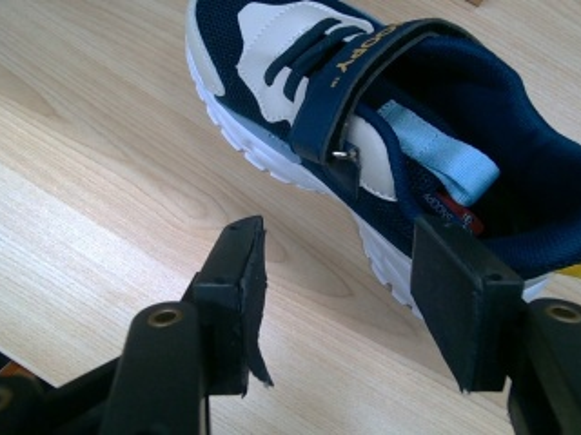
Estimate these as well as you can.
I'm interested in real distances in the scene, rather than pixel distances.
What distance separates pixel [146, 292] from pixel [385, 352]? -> 13.1cm
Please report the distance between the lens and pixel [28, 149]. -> I'd estimate 22.6cm.
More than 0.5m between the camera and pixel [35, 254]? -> no
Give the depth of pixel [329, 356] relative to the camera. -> It's about 20.6cm away.
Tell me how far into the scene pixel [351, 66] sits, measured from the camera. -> Around 12.7cm.
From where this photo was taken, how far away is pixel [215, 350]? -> Looks like 7.5cm.
